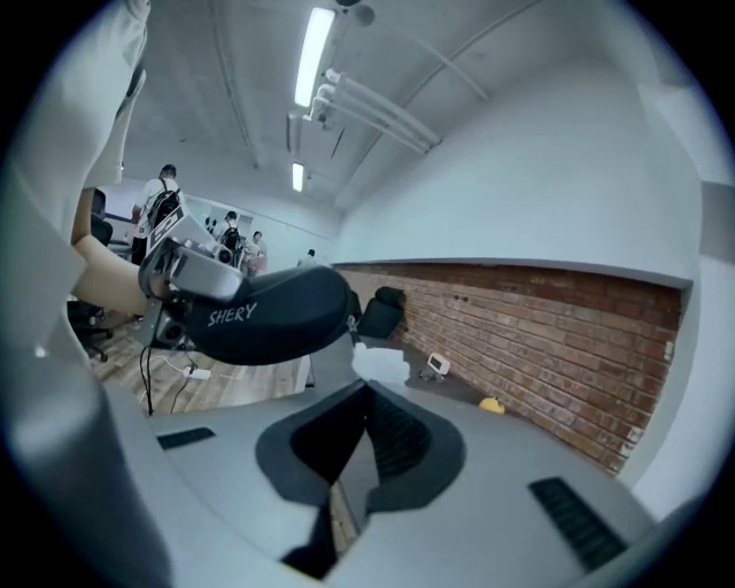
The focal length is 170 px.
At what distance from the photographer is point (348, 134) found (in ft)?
6.804

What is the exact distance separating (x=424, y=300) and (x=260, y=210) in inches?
192.02

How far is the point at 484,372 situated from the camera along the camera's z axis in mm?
755

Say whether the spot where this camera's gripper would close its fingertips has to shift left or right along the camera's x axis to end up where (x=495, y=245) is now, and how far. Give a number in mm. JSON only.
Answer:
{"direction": "right", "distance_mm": 649}

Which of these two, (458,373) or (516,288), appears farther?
(458,373)

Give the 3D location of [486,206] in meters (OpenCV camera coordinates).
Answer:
(0.686, -0.525, 0.841)

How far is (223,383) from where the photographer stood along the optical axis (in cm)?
109.3

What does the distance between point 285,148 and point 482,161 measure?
12.264 feet

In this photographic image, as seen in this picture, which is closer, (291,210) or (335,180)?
(335,180)

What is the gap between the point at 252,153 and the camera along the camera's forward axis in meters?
2.915

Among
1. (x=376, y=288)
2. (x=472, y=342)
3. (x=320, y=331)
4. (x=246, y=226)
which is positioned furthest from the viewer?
(x=246, y=226)

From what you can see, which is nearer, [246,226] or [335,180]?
[335,180]

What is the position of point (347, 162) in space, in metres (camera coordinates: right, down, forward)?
(-0.425, -2.485, 2.759)

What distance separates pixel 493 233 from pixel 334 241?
14.674 feet

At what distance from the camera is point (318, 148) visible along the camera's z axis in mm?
2287

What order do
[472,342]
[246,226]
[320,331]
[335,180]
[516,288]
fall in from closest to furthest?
1. [320,331]
2. [516,288]
3. [472,342]
4. [335,180]
5. [246,226]

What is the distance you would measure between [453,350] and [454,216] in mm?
891

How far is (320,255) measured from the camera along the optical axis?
4.672 m

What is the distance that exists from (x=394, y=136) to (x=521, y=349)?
2301 millimetres

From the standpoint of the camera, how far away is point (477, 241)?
86.3cm

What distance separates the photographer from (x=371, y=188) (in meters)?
3.150

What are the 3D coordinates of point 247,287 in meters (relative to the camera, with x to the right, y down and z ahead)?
(-0.088, -0.005, 0.108)

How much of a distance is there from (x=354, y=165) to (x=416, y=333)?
320.4cm

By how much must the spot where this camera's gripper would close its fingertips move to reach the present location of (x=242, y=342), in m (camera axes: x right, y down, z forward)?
(-0.082, -0.020, -0.004)

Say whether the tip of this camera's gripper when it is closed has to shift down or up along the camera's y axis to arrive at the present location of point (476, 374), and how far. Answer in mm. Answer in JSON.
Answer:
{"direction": "down", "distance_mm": 373}

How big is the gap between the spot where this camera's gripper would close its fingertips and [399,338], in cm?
141.1

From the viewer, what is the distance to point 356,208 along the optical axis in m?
3.731
